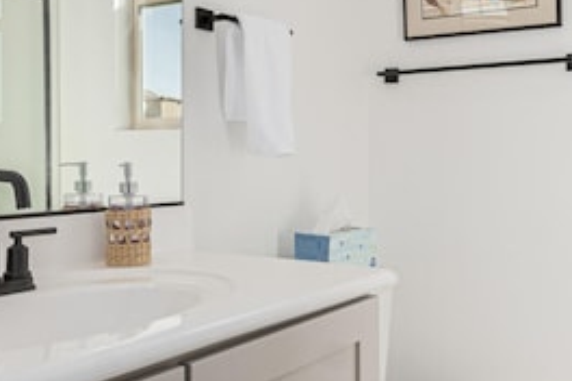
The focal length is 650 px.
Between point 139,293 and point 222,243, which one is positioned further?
point 222,243

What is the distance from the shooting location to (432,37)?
6.53 feet

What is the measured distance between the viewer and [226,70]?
1601 mm

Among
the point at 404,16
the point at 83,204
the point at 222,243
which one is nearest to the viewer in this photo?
the point at 83,204

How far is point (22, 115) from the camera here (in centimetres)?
132

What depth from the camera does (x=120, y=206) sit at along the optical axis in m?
1.39

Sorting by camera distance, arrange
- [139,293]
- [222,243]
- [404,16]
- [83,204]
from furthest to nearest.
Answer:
[404,16]
[222,243]
[83,204]
[139,293]

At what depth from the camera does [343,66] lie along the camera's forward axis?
208 cm

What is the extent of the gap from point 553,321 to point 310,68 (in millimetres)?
1040

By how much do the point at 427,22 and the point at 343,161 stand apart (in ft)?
1.71

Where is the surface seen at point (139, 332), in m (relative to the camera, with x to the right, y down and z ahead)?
(-0.16, 0.16, 0.81)

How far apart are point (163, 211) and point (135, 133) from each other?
18 cm

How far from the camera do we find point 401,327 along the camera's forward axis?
6.98 ft

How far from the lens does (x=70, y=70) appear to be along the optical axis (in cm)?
140

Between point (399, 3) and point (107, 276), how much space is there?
1.30 m

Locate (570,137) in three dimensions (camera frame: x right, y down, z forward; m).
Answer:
(0.81, -0.15, 1.73)

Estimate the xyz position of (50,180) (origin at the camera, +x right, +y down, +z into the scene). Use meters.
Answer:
(-0.44, -0.03, 1.37)

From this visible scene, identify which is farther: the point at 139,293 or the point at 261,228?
the point at 261,228

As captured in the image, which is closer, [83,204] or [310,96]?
[83,204]

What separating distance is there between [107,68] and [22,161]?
0.88 ft

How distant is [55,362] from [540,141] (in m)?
1.48

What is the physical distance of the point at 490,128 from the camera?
1.89 meters

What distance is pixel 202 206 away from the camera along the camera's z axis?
1660mm
